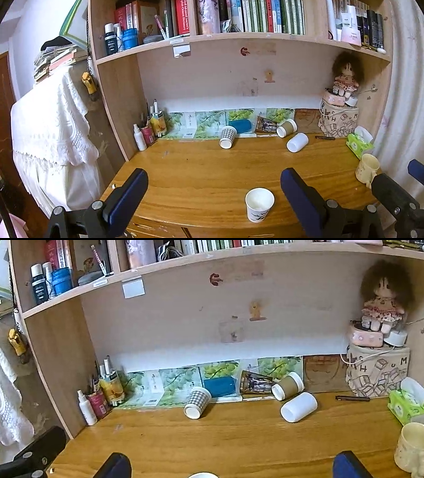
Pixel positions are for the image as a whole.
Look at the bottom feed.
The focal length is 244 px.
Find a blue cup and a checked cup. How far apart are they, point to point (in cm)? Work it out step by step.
Blue cup: pixel (222, 386), depth: about 82.1 cm
Checked cup: pixel (197, 402), depth: about 72.4 cm
Offset across the image: about 8.6 cm
Depth offset = 82.1 - 72.4 = 9.7 cm
Distance = sqrt(offset across the image^2 + depth offset^2) = sqrt(8.6^2 + 9.7^2) = 13.0 cm
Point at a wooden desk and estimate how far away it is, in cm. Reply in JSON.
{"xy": [269, 440], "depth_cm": 60.3}
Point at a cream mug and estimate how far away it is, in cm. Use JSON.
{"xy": [415, 449], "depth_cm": 38.0}
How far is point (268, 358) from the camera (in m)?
0.816
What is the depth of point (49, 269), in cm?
52.8
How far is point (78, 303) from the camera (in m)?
0.754
